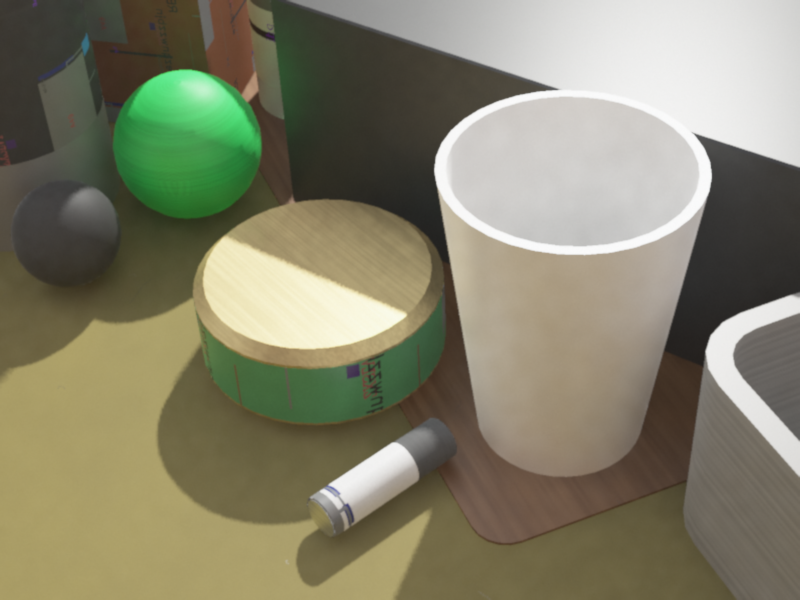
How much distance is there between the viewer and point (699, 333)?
1.551ft

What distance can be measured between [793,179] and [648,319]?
2.45 inches

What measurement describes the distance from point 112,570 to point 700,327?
0.676 feet

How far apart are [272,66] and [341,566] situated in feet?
0.797

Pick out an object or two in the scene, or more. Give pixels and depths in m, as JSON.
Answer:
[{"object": "can", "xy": [321, 311], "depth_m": 0.459}, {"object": "cup", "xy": [562, 306], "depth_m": 0.387}]

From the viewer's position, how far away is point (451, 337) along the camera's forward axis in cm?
49.8

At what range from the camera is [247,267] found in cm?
47.7

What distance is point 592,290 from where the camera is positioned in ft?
1.254

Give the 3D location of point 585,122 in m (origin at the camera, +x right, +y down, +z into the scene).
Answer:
(0.057, -0.054, 0.431)

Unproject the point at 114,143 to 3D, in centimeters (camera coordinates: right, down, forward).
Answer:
(-10.9, -5.9, 53.5)

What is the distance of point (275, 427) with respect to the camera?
47.0 cm

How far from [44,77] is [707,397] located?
26.5 centimetres

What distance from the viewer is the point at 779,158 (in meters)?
0.415

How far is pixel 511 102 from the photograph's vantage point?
0.426 meters

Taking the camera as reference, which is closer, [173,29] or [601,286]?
[601,286]

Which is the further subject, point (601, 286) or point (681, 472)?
point (681, 472)

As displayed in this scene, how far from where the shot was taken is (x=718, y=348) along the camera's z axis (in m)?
0.391

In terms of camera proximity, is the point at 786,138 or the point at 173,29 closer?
the point at 786,138
